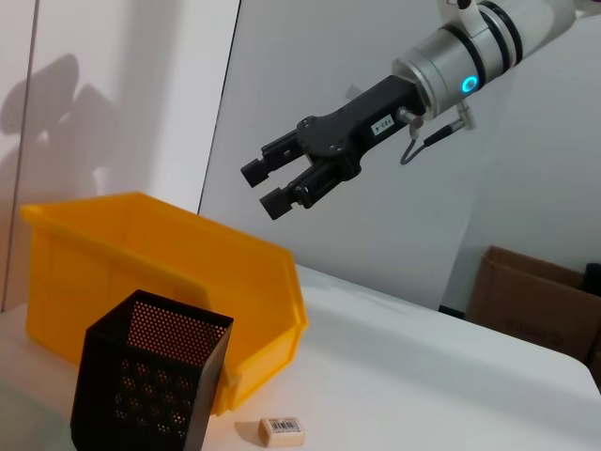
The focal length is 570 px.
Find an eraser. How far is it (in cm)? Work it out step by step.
Pixel: (278, 432)
Opposite edges: (258, 432), (304, 432)
Apparent size = 304 - 258 = 46 px
Physical size ~ 3.6 cm
Distance from the camera = focal length * physical size / apparent size = 570 * 3.6 / 46 = 44.6 cm
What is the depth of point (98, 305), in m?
0.45
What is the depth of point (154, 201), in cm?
56.5
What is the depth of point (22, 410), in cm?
33.7
